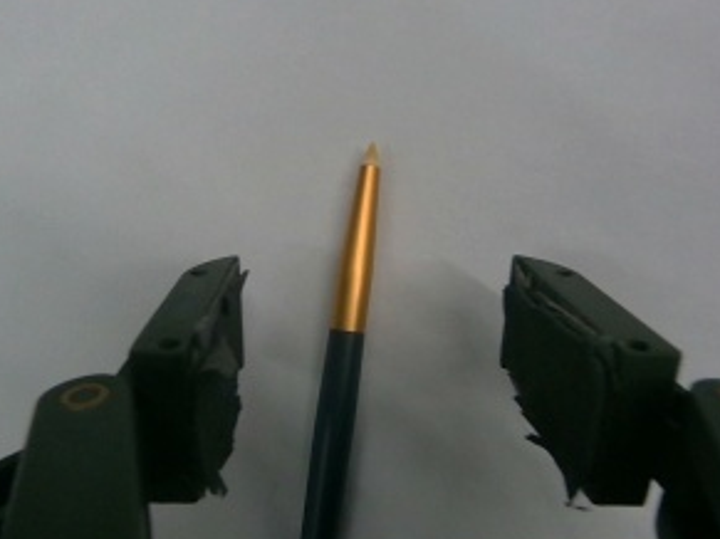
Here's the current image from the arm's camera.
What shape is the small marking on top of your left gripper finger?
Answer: A ring, roughly oval
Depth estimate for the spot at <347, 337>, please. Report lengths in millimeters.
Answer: 110 mm
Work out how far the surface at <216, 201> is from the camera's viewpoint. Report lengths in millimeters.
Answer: 120 mm
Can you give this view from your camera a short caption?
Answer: A slim brush-like tool between two gripper fingers
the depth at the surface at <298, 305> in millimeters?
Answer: 118 mm
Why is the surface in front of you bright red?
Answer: It isn't red; it's pale grey or white.
